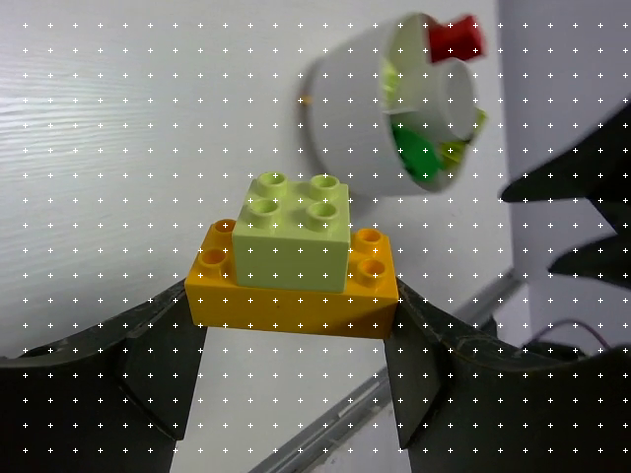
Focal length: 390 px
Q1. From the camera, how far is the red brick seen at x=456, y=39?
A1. Approx. 31.6 centimeters.

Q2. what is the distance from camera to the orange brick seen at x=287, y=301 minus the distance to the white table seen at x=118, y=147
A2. Approx. -12.6 centimeters.

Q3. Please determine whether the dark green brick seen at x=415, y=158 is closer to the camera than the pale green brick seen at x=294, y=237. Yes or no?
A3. No.

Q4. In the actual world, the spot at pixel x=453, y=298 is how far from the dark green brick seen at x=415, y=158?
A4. Approx. 34.5 centimeters.

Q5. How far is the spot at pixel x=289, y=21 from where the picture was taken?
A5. Approx. 33.3 centimeters.

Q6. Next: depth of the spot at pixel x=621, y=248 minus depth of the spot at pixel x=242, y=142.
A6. Approx. -12.0 centimeters.

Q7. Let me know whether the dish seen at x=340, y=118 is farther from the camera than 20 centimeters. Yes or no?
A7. Yes.

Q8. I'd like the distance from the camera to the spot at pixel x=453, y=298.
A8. Approx. 57.0 centimeters.

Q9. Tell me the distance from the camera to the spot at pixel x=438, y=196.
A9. Approx. 52.9 centimeters.

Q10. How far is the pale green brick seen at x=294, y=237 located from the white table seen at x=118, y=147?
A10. Approx. 18.9 centimeters.

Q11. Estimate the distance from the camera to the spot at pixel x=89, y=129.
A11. Approx. 22.8 centimeters.

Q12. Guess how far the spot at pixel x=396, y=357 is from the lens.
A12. Approx. 11.6 centimeters.

